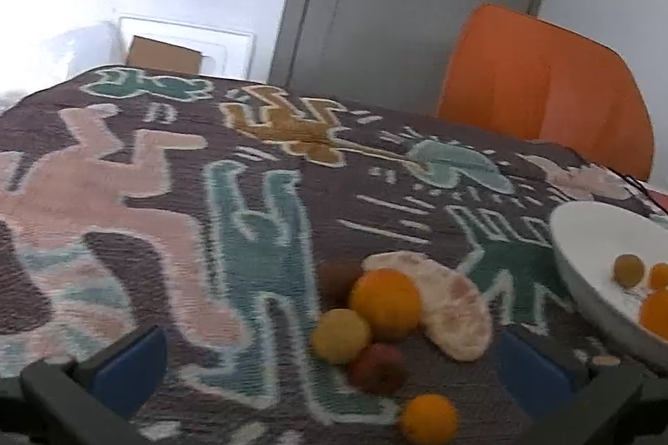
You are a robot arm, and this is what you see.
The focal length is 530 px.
**Question:** If x were measured rightward from the left edge, which of the white ceramic plate at (589, 233) and the image centre would have the higher x, the centre or the object?
**Answer:** the object

**Question:** Suppose a robot must pull the white ceramic plate at (589, 233), not push it, so it lines up with the image centre. Which side of the white ceramic plate at (589, 233) should the gripper hold, right or left?
**Answer:** left

